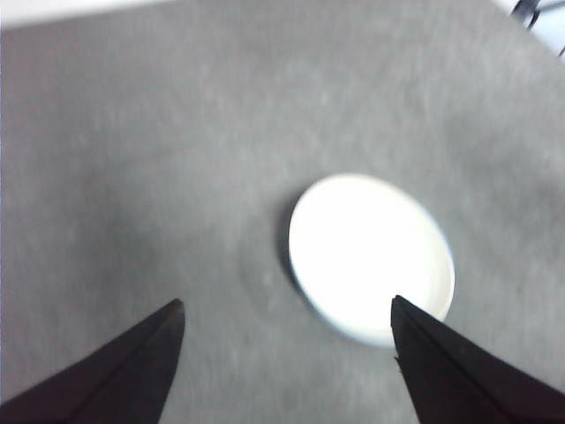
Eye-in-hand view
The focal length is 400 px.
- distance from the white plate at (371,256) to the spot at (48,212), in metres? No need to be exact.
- 0.36 metres
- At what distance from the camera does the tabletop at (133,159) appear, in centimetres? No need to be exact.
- 48 centimetres
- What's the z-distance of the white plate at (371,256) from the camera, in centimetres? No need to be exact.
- 49 centimetres
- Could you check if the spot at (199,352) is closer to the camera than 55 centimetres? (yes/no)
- yes
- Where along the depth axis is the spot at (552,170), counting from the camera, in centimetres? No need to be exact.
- 65 centimetres
